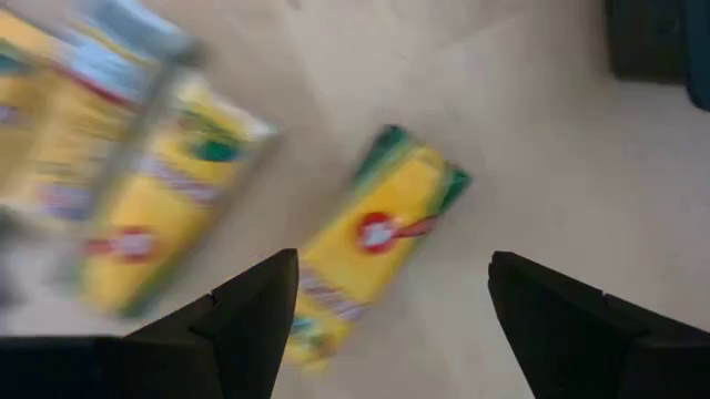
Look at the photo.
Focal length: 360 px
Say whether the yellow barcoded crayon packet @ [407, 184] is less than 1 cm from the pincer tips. no
